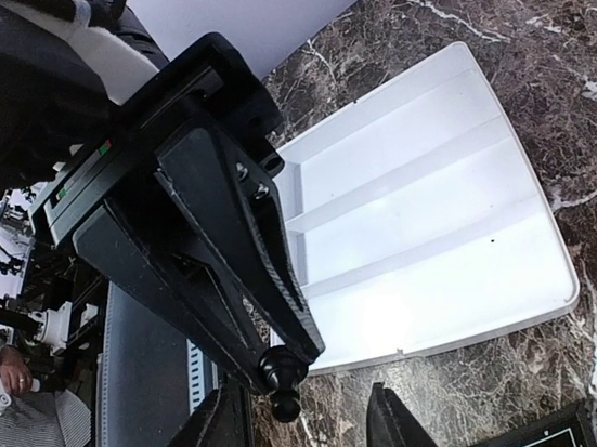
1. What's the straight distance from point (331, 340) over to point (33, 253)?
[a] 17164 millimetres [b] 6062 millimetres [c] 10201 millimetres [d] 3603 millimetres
[d]
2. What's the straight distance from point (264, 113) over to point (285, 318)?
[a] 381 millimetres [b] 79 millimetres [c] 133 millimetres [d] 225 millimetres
[b]
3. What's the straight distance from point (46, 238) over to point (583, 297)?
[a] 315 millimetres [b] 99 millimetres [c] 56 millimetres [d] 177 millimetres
[a]
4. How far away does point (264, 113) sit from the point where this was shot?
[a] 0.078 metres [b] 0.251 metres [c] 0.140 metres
[c]
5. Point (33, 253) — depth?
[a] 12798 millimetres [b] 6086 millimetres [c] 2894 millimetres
[c]
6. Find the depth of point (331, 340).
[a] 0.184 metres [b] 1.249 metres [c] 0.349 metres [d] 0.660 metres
[c]
